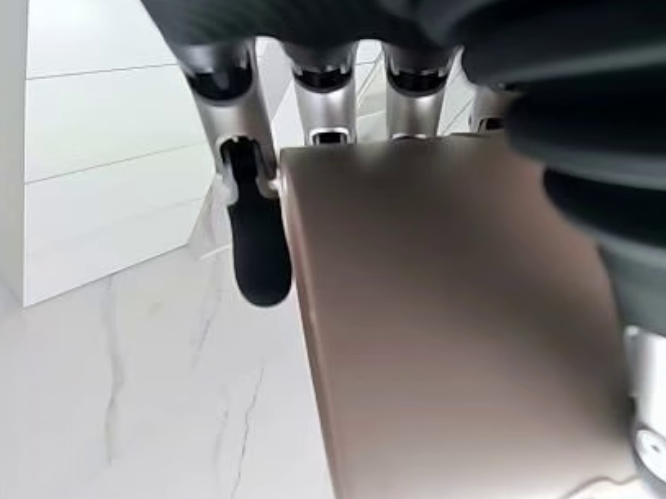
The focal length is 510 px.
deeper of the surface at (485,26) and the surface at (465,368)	The surface at (465,368)
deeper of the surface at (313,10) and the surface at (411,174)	The surface at (411,174)
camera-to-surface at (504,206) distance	10 cm
